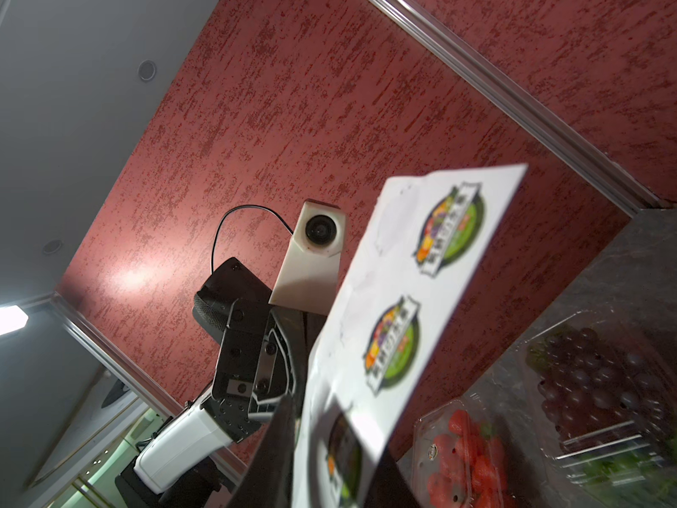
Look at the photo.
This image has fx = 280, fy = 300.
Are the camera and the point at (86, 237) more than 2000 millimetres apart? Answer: no
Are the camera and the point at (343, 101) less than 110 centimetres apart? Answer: yes
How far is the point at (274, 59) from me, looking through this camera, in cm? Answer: about 61.2 centimetres
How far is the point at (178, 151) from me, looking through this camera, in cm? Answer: about 64.9 centimetres
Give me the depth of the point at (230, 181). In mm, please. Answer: about 652 millimetres
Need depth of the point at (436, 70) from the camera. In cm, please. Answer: about 59.9 centimetres
